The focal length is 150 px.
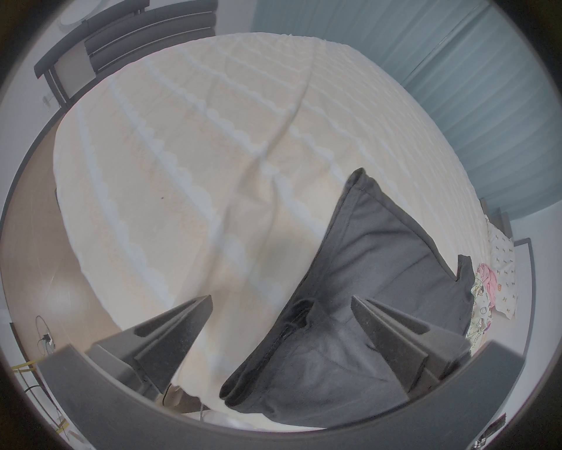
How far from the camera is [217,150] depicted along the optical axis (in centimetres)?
14.2

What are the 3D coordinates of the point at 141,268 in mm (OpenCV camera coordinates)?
(-118, 37, 99)

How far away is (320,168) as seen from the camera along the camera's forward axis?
0.554 feet

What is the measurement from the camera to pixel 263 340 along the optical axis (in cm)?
10.8

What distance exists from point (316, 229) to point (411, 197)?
0.710 feet

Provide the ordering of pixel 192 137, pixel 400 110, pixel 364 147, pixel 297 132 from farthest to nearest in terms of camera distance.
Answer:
pixel 400 110 → pixel 364 147 → pixel 297 132 → pixel 192 137

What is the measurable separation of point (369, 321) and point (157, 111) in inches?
11.57

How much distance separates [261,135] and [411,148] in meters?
0.38

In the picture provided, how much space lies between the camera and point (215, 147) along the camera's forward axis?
0.14m

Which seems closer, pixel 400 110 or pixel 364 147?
pixel 364 147

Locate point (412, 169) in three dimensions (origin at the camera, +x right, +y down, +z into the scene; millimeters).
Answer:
(281, -117, 247)

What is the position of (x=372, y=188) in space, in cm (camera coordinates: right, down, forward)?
(11.5, -4.5, 16.9)

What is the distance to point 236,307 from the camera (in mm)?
112

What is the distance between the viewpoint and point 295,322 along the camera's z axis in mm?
116

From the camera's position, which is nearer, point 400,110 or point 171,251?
point 171,251

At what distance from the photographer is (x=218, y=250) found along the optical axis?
0.357ft

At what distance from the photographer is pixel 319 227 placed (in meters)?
0.15

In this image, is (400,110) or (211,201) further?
(400,110)

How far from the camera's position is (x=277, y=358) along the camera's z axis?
0.10 m

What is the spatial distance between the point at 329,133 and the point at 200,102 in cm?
18.4

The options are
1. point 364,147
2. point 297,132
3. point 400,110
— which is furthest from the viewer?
point 400,110

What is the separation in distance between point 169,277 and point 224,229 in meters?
0.07

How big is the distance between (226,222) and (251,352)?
0.368 feet
